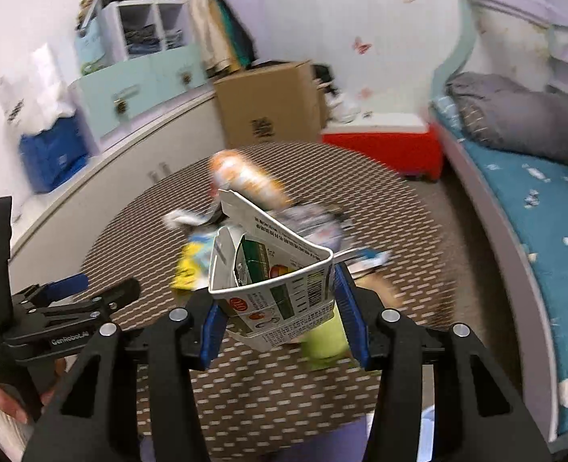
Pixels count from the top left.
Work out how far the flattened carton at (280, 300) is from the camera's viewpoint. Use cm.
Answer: 10.7 cm.
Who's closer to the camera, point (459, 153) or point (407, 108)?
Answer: Point (459, 153).
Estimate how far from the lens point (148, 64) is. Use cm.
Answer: 73.5 cm.
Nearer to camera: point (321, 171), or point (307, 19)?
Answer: Point (321, 171).
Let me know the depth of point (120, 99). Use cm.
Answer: 66.6 cm.
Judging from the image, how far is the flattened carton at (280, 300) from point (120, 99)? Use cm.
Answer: 96.3 cm.
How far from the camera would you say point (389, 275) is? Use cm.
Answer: 23.1 cm.
